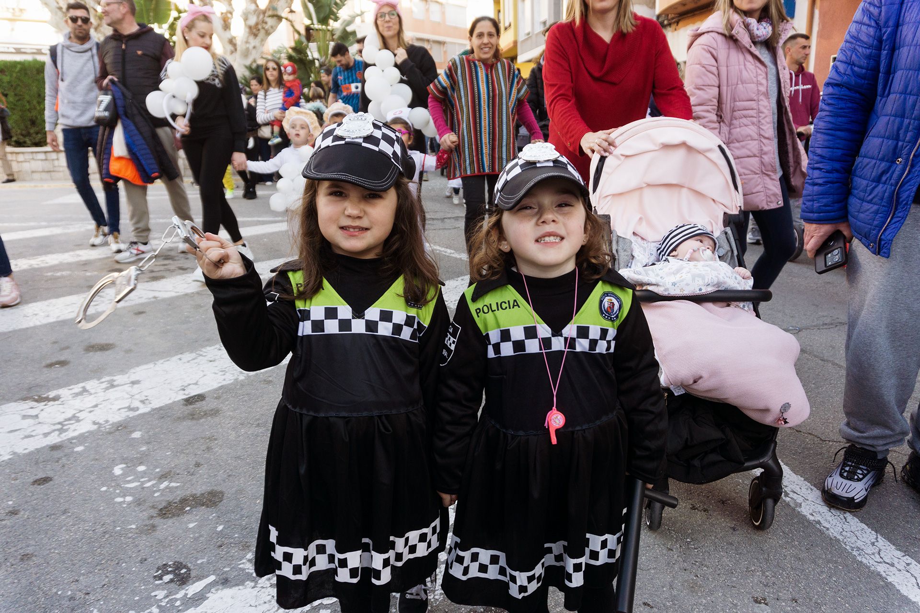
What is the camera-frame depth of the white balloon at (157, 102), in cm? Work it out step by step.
Edge pixels: (156, 90), (156, 117)
Real size parallel to the image plane ≈ 23.1 cm
Size in the image = 117 − 90 = 27 px
Focal length ≈ 620 px
Depth = focal length × real size / size in the image = 620 × 23.1 / 27 = 530.4 cm
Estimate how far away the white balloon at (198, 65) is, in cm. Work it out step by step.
Edge pixels: (196, 46), (196, 81)
Real size parallel to the image plane ≈ 28.2 cm
Size in the image = 81 − 46 = 35 px
Depth = focal length × real size / size in the image = 620 × 28.2 / 35 = 499.5 cm
